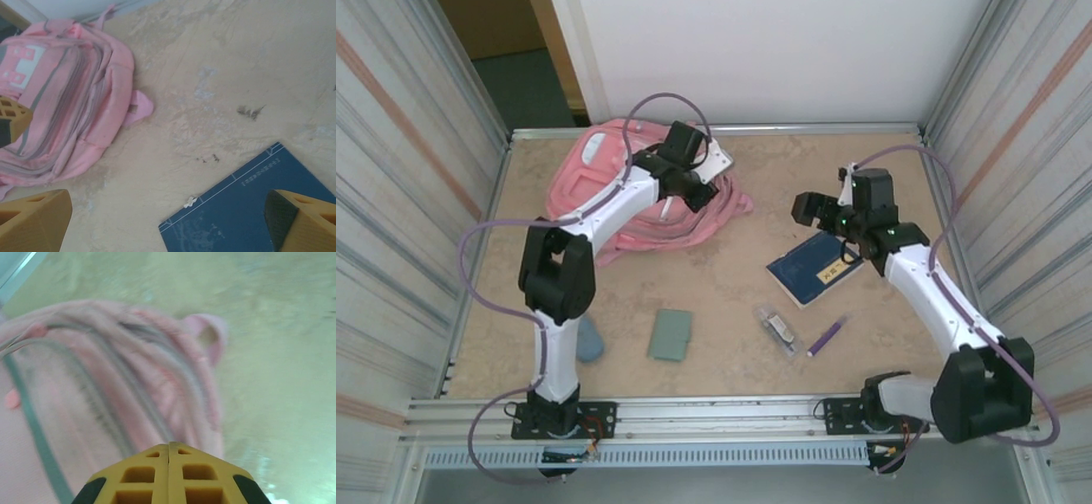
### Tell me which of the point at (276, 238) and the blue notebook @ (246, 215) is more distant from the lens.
The blue notebook @ (246, 215).

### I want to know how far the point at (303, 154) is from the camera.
23.2cm.

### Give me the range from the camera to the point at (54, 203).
8.3cm.

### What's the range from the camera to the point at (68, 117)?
31.9cm.

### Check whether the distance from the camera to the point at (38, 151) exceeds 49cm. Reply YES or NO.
NO.

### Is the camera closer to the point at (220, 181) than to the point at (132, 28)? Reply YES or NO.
YES.

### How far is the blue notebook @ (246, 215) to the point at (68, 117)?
28.0cm.

